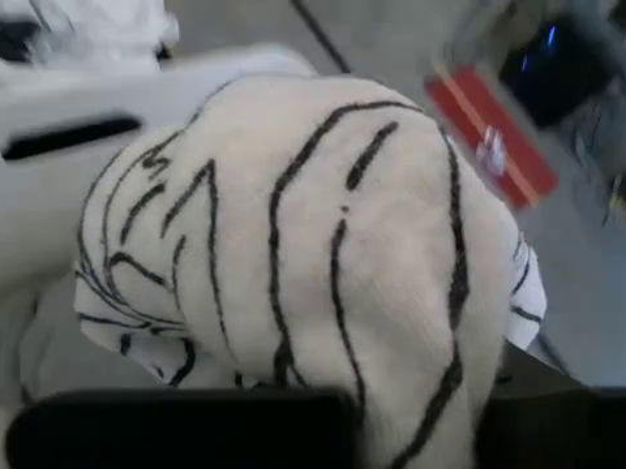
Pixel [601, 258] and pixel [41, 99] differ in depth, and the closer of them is pixel [41, 99].
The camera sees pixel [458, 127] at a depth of 7.0 ft.
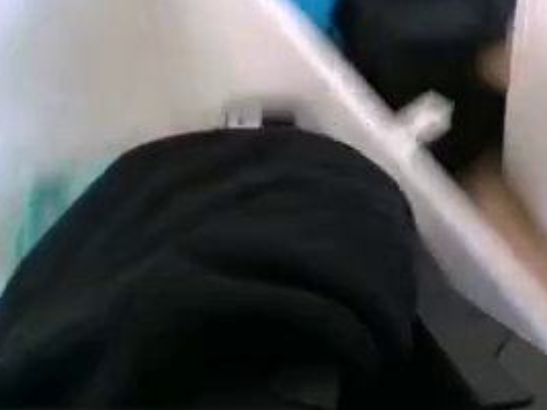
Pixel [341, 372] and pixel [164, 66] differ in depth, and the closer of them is pixel [341, 372].
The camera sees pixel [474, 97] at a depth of 1.4 ft.
